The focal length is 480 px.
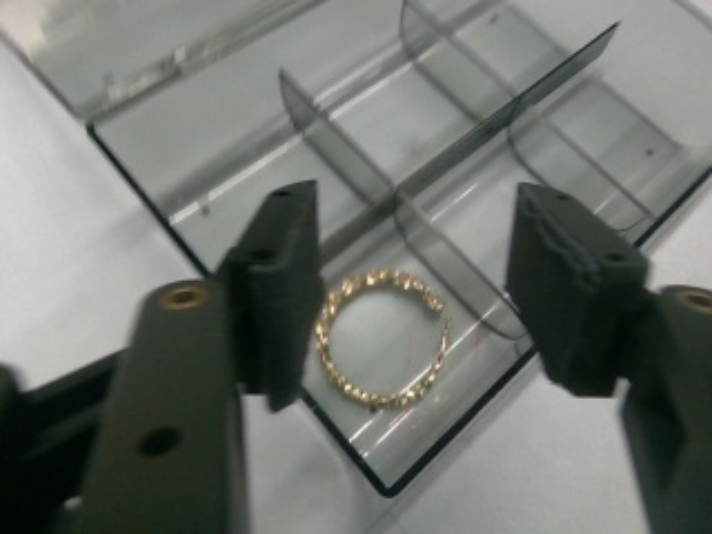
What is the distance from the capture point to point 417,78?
198mm

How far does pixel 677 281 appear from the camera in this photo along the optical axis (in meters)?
0.172

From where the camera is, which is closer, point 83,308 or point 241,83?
point 83,308

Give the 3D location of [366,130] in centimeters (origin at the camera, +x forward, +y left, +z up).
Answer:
(18.8, -0.4, 5.3)

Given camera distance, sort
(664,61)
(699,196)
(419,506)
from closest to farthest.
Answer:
(419,506) < (699,196) < (664,61)

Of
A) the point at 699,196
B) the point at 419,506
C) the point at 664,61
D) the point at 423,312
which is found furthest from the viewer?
the point at 664,61

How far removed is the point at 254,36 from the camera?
0.200 meters

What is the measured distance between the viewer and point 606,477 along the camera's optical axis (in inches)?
5.75

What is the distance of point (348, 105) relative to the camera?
19.2 cm

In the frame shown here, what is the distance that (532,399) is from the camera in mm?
154

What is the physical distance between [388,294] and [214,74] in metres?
0.112

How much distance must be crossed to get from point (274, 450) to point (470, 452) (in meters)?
0.060

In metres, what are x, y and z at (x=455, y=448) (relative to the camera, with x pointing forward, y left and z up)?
(0.148, -0.031, -0.056)

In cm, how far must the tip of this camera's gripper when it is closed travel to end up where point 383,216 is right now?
6.5

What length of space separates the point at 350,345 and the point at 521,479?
6.7 centimetres

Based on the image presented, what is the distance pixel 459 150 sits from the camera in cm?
16.9

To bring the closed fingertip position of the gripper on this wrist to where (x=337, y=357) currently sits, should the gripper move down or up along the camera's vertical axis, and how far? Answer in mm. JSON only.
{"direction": "down", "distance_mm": 34}

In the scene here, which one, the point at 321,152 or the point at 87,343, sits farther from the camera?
the point at 321,152

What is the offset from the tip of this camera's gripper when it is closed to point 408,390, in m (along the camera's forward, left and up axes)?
(0.046, -0.006, -0.044)

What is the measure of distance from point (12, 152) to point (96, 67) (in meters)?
0.044

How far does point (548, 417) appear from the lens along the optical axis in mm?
152

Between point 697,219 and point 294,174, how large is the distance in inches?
6.16

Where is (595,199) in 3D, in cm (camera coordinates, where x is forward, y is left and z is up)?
(18.1, -9.3, 2.6)

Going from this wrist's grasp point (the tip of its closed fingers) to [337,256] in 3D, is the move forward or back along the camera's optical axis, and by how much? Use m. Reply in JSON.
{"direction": "forward", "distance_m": 0.061}

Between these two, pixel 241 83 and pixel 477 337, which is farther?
pixel 241 83

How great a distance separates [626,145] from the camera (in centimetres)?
19.1

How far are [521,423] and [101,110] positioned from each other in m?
0.155
